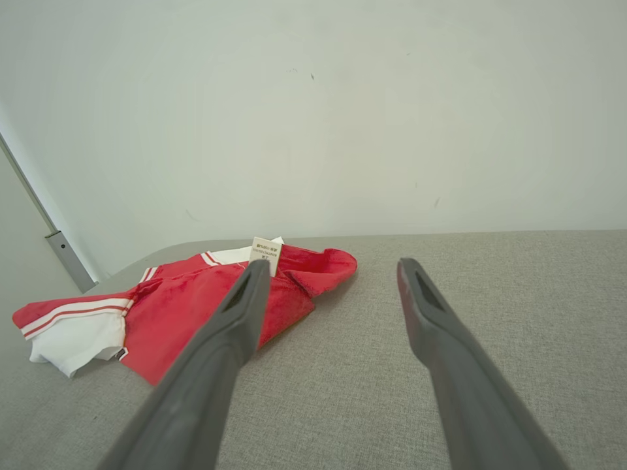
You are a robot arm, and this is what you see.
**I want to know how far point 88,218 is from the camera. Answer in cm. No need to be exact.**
96

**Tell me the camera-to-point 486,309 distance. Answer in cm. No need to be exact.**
26

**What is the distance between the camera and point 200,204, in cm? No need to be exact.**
76

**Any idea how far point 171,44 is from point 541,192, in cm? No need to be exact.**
70

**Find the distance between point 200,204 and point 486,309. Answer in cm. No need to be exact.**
66

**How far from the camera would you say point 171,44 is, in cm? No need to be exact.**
61

